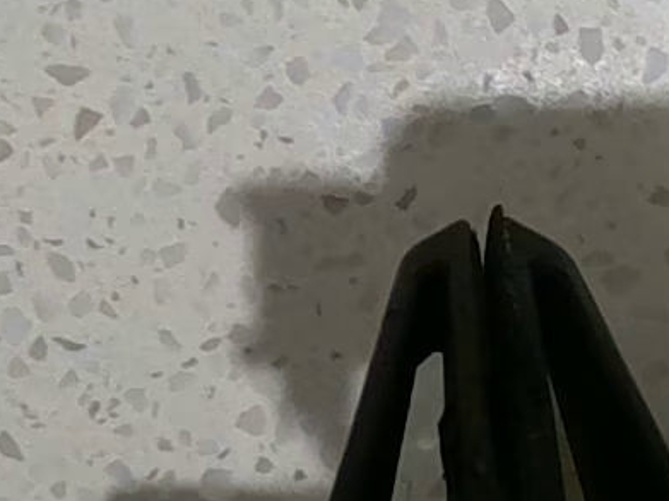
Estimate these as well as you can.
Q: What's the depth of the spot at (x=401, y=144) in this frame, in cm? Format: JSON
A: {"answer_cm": 14.9}
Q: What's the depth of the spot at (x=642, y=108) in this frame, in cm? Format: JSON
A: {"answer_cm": 14.3}
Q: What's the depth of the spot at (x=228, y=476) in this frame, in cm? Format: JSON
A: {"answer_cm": 15.3}
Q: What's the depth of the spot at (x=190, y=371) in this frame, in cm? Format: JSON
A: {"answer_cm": 15.4}
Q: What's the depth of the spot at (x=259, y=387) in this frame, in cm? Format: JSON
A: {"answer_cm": 15.2}
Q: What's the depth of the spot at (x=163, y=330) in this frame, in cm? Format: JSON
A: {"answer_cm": 15.4}
